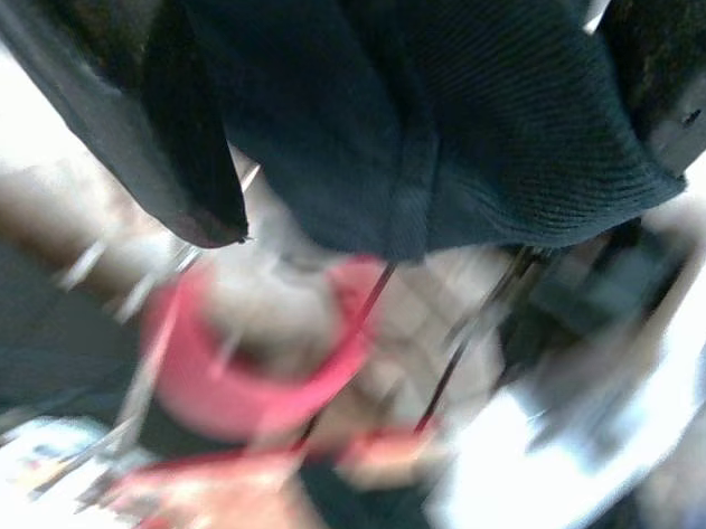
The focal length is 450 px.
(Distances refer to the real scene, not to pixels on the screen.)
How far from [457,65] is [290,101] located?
36 millimetres

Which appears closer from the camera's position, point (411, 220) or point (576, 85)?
point (576, 85)

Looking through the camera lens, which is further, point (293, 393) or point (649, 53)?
point (293, 393)

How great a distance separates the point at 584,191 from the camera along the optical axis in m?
0.076

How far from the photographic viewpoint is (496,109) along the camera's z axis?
8.1 cm

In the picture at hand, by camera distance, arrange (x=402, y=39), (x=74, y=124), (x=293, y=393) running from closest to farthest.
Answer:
1. (x=74, y=124)
2. (x=402, y=39)
3. (x=293, y=393)

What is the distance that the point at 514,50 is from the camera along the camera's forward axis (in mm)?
74

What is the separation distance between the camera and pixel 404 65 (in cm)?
8.7

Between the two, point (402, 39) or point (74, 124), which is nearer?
point (74, 124)

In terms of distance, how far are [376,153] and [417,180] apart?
10mm

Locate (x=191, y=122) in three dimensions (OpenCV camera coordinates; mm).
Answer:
(-25, -22, 68)

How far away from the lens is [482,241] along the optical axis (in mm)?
101

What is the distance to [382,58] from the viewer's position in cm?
8.7

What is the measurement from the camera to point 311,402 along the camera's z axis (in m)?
0.841

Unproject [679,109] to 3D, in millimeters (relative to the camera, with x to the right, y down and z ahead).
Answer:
(47, -23, 64)

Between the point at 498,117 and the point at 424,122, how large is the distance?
0.015 meters

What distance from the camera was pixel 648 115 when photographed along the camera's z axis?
6.7 centimetres

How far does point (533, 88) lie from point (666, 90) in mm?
19

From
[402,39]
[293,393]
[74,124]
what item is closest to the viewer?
[74,124]

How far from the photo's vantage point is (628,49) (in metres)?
0.067

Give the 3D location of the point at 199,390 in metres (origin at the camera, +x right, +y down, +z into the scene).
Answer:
(-0.295, 0.243, 0.846)

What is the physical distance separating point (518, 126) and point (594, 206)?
19 mm
